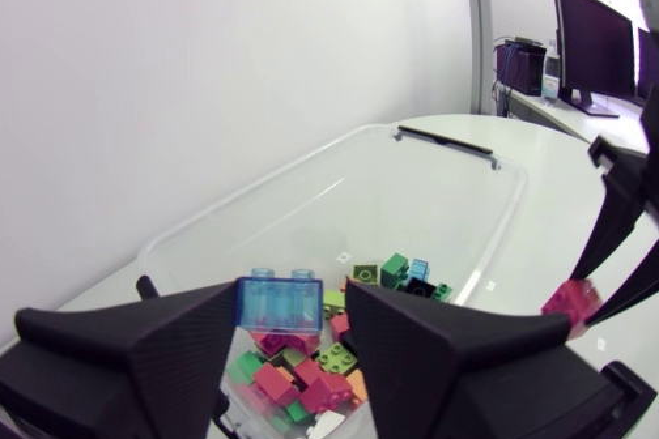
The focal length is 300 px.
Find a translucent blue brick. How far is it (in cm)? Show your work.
Pixel: (280, 302)
Edge pixels: (279, 278), (279, 332)
Size in pixels = 332 - 278 = 54 px
Real size ≈ 2.0 cm
Distance from the camera = focal length · real size / size in pixels = 300 · 2.0 / 54 = 11.1 cm
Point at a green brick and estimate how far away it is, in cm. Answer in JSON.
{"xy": [250, 362], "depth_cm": 25.6}
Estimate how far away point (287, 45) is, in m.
0.54
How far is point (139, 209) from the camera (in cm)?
46.6
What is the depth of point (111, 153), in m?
0.40
